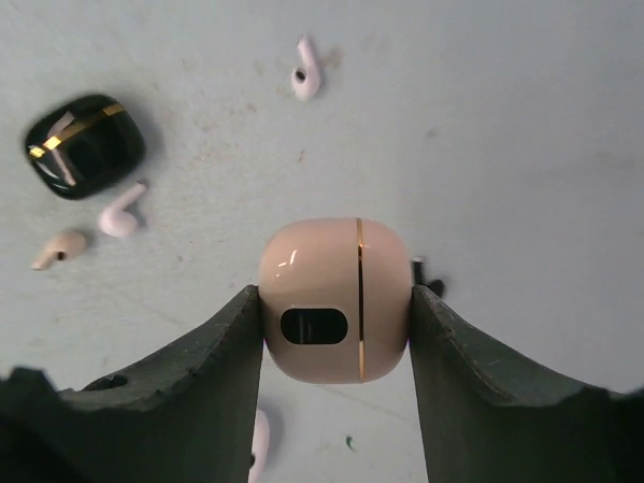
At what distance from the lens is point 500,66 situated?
26.7 centimetres

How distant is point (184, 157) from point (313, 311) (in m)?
0.159

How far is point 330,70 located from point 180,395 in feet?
0.725

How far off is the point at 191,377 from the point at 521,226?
260 millimetres

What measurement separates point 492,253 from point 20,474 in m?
0.284

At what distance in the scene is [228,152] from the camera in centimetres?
25.7

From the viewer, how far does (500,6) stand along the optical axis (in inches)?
10.23

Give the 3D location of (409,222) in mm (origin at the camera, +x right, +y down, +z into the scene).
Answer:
(53, -12, 279)

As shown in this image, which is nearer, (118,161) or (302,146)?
(118,161)

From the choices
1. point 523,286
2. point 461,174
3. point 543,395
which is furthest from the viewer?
point 523,286

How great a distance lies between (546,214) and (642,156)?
75 millimetres

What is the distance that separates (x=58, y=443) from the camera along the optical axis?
45 mm

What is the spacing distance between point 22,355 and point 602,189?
36.5cm

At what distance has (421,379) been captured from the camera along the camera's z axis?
0.118 meters

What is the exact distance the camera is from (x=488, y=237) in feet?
0.943

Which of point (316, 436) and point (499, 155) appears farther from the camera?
point (316, 436)

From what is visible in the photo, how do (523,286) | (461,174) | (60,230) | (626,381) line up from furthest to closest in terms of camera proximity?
1. (626,381)
2. (523,286)
3. (461,174)
4. (60,230)

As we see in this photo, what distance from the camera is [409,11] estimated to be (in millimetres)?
254

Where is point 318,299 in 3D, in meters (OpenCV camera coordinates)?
(-0.001, 0.016, 0.127)

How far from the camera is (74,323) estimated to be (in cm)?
26.5

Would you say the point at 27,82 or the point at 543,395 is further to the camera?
the point at 27,82

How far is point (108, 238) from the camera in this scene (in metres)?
0.258

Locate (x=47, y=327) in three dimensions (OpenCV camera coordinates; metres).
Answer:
(-0.154, 0.048, 0.264)
